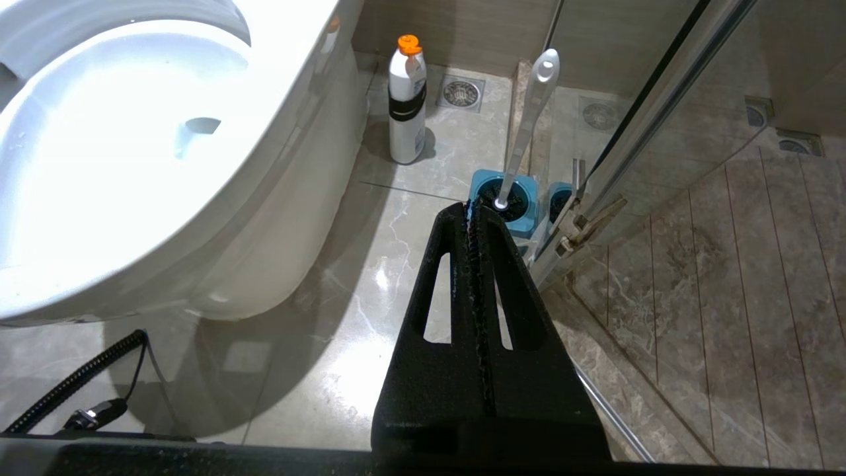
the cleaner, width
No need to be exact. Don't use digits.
sixty-two millimetres
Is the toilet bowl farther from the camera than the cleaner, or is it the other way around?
the cleaner
